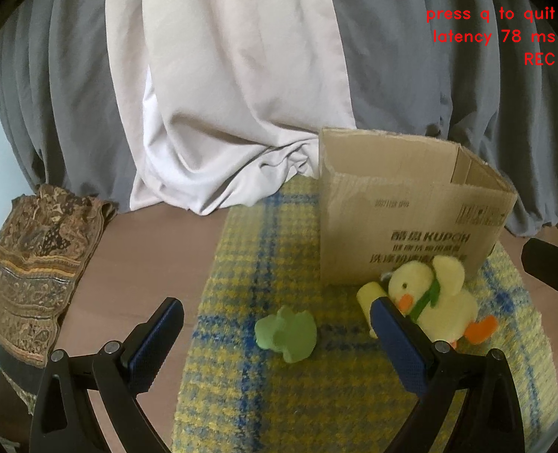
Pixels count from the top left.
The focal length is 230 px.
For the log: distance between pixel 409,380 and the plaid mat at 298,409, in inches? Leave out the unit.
6.5

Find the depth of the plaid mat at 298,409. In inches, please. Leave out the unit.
6.7

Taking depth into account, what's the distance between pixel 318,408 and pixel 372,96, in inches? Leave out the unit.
20.6

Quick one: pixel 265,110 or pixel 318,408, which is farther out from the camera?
pixel 265,110

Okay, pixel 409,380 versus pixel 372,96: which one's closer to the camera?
pixel 409,380

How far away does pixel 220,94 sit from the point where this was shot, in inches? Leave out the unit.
12.7

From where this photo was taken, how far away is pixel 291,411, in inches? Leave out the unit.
6.6

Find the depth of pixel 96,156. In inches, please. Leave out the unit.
17.8

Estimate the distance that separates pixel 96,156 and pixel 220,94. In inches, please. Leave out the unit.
16.3

